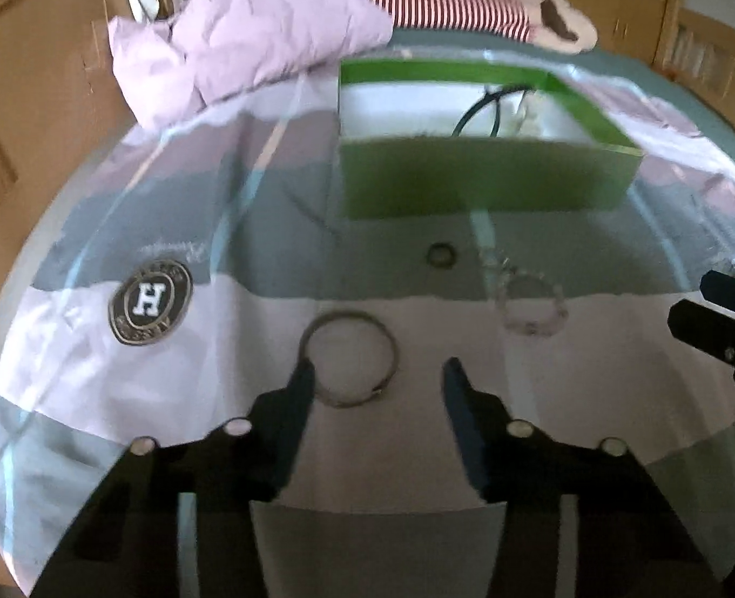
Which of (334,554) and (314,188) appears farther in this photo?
(314,188)

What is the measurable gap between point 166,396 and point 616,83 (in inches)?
38.95

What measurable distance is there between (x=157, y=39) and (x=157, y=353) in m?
0.530

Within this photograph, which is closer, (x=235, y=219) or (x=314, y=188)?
(x=235, y=219)

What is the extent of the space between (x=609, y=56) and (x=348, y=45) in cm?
109.5

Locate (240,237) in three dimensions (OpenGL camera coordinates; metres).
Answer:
(-0.101, 0.047, -0.247)

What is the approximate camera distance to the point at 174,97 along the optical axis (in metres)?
0.366

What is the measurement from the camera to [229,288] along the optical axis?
21.0 centimetres

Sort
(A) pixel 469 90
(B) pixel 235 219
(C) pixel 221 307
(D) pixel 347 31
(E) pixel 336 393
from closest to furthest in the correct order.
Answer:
(E) pixel 336 393 < (C) pixel 221 307 < (B) pixel 235 219 < (A) pixel 469 90 < (D) pixel 347 31

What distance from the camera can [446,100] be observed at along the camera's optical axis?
351 millimetres

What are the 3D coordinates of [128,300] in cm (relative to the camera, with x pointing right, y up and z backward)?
(-19.7, -0.4, -22.2)

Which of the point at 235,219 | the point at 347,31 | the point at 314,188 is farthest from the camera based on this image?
the point at 347,31

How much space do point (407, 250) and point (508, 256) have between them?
0.078m

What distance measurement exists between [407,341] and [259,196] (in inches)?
7.46

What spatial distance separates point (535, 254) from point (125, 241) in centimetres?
37.3

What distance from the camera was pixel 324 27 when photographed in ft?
1.448

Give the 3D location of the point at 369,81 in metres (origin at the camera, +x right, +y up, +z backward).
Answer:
(0.001, 0.255, -0.332)

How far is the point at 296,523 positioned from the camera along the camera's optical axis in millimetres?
140

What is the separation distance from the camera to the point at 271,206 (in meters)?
0.273

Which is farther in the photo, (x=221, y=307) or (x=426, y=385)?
(x=221, y=307)

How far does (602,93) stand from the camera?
0.459 m

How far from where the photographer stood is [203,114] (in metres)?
0.406

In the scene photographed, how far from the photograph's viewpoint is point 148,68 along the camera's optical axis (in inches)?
13.38
